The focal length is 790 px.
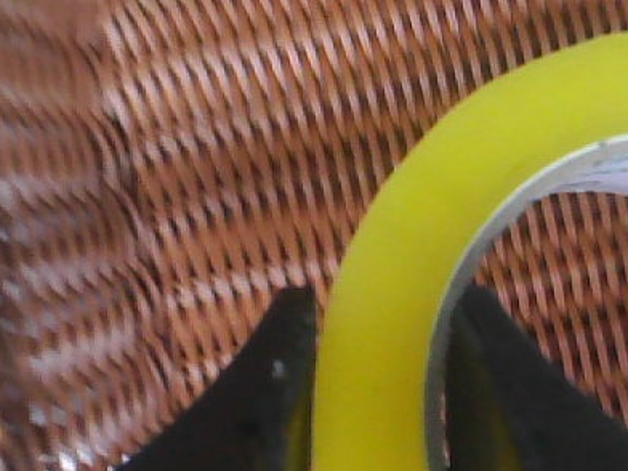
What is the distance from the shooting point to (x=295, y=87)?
8.81 inches

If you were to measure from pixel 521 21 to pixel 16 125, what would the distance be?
0.136 meters

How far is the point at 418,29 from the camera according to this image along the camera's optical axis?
0.220 m

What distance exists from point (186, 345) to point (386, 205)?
12.7 centimetres

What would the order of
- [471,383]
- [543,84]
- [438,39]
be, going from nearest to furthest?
[471,383] → [543,84] → [438,39]

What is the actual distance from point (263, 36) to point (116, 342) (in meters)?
0.092

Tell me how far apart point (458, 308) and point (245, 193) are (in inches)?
5.04

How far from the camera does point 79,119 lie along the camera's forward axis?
0.214m

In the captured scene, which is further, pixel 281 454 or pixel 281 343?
pixel 281 343

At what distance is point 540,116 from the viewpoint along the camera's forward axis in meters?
0.115

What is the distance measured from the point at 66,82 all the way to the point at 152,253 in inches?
2.03

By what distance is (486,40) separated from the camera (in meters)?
0.219

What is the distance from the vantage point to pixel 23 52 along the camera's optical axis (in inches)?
7.92

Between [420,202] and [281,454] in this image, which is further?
[420,202]

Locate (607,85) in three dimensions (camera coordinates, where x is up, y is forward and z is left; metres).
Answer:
(0.023, 0.117, -0.045)

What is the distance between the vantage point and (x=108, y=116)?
223 millimetres

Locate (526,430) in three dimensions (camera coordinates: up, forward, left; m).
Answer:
(-0.018, 0.075, -0.020)

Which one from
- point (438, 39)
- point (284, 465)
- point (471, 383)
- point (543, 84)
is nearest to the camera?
point (284, 465)

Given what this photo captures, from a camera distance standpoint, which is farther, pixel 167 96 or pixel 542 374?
pixel 167 96

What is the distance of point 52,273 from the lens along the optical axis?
197mm

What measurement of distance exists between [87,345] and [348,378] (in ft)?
0.368

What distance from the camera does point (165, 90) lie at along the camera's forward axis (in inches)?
8.93

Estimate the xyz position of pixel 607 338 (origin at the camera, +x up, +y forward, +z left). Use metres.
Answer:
(-0.029, 0.219, -0.082)
